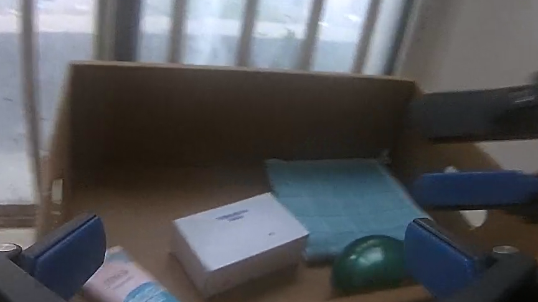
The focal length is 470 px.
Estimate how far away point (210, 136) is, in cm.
46.1
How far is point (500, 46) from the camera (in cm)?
79.4
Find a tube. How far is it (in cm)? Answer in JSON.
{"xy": [134, 289], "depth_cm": 30.7}
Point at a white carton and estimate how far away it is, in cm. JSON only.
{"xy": [238, 249], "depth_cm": 34.1}
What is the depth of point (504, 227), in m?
0.362
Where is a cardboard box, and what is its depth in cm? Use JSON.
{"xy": [229, 106], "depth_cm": 45.1}
